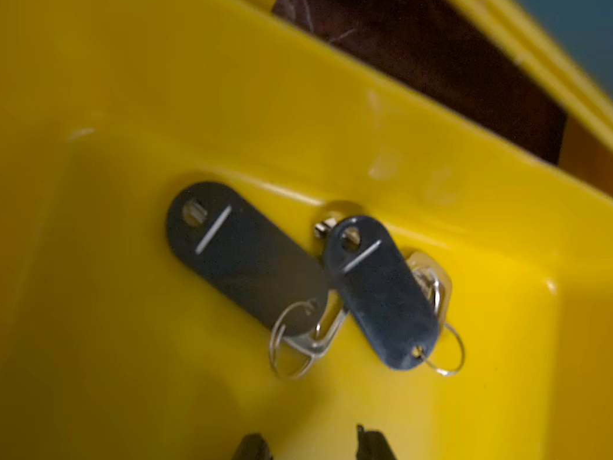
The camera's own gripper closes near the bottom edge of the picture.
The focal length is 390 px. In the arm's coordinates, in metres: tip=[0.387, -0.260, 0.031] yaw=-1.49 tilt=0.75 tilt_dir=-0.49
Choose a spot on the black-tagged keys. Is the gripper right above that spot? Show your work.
Black-tagged keys: pixel (246, 251)
Spot straight below the gripper: (289, 432)
Gap right in the image ≈ -0.014 m
Gap up in the image ≈ 0.046 m
Image right, in the arm's axes = (cos(yaw), sin(yaw)) = (cos(-1.49), sin(-1.49)) = (0.081, -0.997)
Image up, in the arm's axes = (-sin(yaw), cos(yaw)) = (0.997, 0.081)
Move = gap right × image right + gap up × image up = -0.014 × (0.081, -0.997) + 0.046 × (0.997, 0.081) = (0.045, 0.018) m
New position = tip + move = (0.387, -0.260) + (0.045, 0.018) = (0.432, -0.242) m
Length of the move = √(0.045² + 0.018²) = 0.048 m
Lined up (within 0.02 m)? 0.048 ≥ 0.02, so no
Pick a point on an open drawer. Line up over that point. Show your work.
Open drawer: pixel (130, 64)
Spot straight below the gripper: (289, 432)
Gap right in the image ≈ -0.045 m
Gap up in the image ≈ 0.077 m
Image right, in the arm's axes = (cos(yaw), sin(yaw)) = (cos(-1.49), sin(-1.49)) = (0.081, -0.997)
Image up, in the arm's axes = (-sin(yaw), cos(yaw)) = (0.997, 0.081)
Move = gap right × image right + gap up × image up = -0.045 × (0.081, -0.997) + 0.077 × (0.997, 0.081) = (0.073, 0.051) m
New position = tip + move = (0.387, -0.260) + (0.073, 0.051) = (0.460, -0.209) m
Length of the move = √(0.073² + 0.051²) = 0.089 m
Lined up before the move (within 0.02 m)? 0.089 ≥ 0.02, so no
